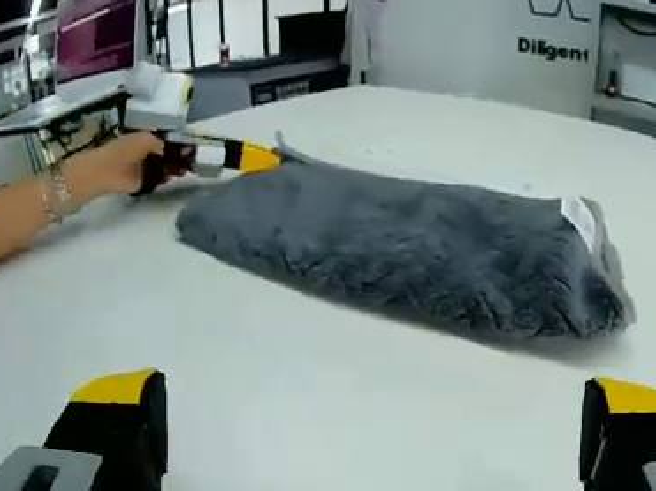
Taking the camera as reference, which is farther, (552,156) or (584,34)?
(584,34)

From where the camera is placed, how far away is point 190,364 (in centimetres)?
20.8

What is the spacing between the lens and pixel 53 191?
0.32 m

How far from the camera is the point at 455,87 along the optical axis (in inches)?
94.06

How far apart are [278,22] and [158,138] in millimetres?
3938

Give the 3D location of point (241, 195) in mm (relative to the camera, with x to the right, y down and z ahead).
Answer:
(-83, -47, 348)

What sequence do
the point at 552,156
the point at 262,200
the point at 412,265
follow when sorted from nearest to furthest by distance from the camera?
the point at 412,265, the point at 262,200, the point at 552,156

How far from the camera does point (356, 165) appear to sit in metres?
0.48

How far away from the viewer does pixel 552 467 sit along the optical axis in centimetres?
13.0

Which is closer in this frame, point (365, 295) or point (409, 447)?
point (409, 447)

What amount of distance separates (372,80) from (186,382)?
9.412ft

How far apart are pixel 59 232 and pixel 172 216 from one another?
156 millimetres

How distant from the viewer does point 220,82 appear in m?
2.25

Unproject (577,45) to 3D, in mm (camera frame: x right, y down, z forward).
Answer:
(1582, -1268, 1748)

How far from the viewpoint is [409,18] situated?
2.30m

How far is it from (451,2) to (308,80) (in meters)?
1.18

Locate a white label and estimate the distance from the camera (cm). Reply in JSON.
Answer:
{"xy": [584, 226], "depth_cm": 23.7}

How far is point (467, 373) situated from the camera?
7.49 inches
